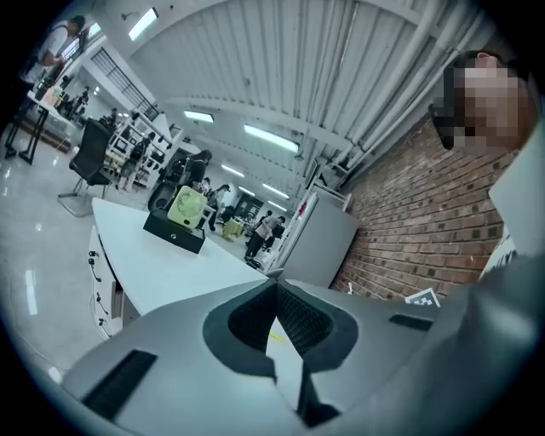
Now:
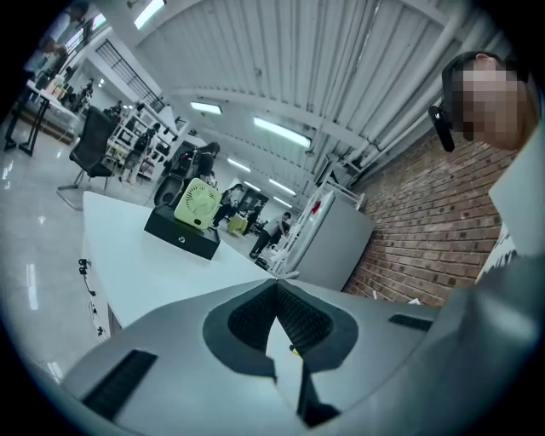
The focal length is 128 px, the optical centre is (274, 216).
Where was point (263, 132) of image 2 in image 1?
[254, 138]
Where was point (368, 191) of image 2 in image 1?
[355, 191]
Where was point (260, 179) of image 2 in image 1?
[254, 184]
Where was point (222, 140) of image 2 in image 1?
[215, 147]
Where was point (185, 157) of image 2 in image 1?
[178, 164]
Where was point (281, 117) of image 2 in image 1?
[270, 123]
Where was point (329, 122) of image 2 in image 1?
[315, 126]
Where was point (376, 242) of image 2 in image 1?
[361, 239]
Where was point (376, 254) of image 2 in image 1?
[361, 250]
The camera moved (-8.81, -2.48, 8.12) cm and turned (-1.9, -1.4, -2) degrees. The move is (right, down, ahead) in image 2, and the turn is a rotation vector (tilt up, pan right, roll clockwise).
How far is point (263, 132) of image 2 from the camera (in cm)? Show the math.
Match in image 1: (254, 138)
Lens distortion: too large to triangulate
Depth by eye ≈ 297.4 cm
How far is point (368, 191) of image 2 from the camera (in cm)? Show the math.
Match in image 1: (355, 191)
Lens distortion: too large to triangulate
Depth by eye ≈ 167.9 cm
